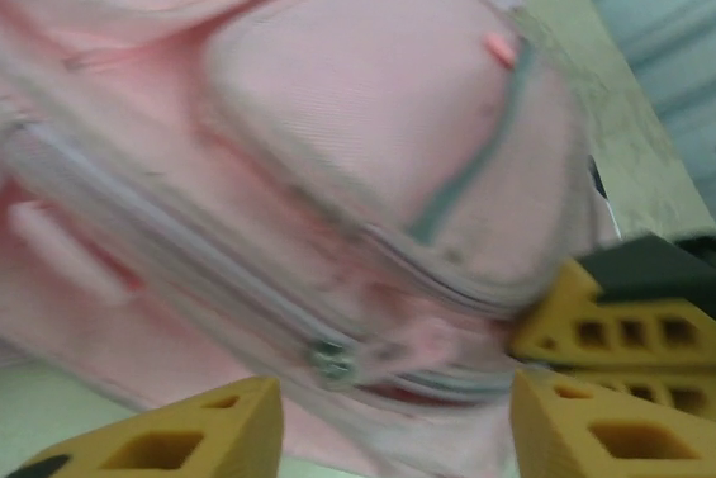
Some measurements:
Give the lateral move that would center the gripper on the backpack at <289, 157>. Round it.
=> To be in line with the backpack at <289, 157>, the fingertips should slide 3 cm left.
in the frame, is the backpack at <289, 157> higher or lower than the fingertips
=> The backpack at <289, 157> is higher in the frame.
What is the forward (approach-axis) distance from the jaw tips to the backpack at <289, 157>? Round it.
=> The remaining forward travel before the fingers are even with the backpack at <289, 157> is 8 cm.
